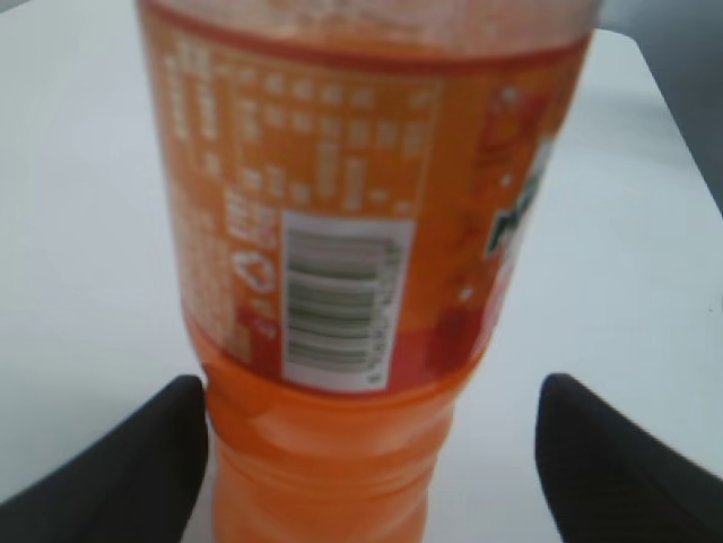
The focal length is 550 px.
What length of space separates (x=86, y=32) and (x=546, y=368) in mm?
435

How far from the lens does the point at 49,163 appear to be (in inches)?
11.91

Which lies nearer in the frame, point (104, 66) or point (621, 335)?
point (621, 335)

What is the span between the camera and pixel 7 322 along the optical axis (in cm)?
21.1

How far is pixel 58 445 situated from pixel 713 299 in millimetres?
293

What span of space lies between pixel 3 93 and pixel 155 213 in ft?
0.565

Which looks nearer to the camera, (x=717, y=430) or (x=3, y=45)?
(x=717, y=430)

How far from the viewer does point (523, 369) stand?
229mm

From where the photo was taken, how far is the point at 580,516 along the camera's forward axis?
9.5 cm

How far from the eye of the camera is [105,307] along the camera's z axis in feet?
0.738

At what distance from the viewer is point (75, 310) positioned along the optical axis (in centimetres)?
22.1

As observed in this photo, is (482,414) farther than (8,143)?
No

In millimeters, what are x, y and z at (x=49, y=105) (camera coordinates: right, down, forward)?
(-197, -93, 353)

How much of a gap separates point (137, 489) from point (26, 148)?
0.289m

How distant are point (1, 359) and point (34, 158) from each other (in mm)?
147

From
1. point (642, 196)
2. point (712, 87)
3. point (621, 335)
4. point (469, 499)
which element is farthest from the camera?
point (712, 87)

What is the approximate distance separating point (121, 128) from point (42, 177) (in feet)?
0.207

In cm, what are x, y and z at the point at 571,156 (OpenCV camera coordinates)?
(14.0, -6.4, 37.2)

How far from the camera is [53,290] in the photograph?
228mm

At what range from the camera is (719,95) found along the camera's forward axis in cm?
67.2

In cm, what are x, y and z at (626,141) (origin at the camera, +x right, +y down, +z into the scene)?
(18.8, -7.9, 39.8)

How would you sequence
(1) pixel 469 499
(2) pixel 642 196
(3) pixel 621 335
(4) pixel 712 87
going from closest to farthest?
(1) pixel 469 499, (3) pixel 621 335, (2) pixel 642 196, (4) pixel 712 87

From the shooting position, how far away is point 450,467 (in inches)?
7.38
